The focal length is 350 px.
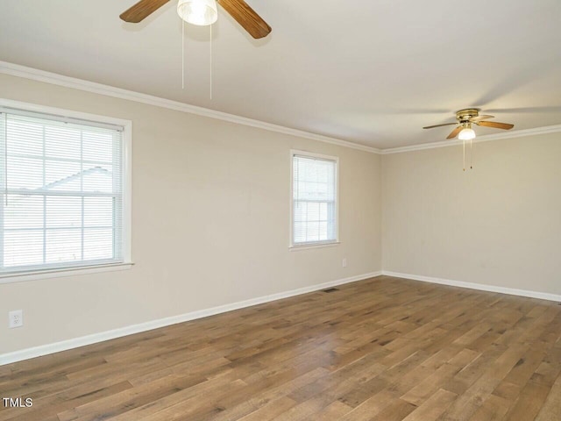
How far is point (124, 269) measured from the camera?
138 inches

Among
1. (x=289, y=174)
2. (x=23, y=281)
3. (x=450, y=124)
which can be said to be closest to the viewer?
(x=23, y=281)

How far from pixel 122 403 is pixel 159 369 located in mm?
481

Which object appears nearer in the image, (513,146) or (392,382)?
(392,382)

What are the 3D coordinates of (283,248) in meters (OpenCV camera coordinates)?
(0.04, 0.55, 5.04)

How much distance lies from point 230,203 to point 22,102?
7.47 ft

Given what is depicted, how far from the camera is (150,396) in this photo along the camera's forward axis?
7.73ft

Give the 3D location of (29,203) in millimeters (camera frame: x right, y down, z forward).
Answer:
(-2181, -65, 3014)

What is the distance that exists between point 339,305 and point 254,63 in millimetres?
3228

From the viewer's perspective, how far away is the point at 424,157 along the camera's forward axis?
20.6 ft

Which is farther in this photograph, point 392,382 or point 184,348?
point 184,348

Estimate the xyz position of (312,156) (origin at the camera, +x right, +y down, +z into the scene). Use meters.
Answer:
(0.50, -0.85, 5.47)

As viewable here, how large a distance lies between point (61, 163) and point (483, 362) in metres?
4.09

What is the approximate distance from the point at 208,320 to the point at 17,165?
239 cm

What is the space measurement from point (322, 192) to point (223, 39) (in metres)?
3.59

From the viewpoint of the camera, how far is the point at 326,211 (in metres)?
5.83

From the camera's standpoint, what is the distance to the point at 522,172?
520 cm

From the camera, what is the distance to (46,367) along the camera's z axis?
2.80 meters

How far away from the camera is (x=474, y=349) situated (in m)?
3.21

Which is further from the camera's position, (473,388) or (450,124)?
(450,124)

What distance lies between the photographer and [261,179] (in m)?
4.75

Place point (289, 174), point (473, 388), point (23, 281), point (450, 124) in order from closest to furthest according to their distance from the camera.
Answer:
point (473, 388)
point (23, 281)
point (450, 124)
point (289, 174)

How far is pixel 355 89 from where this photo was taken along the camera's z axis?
340 cm
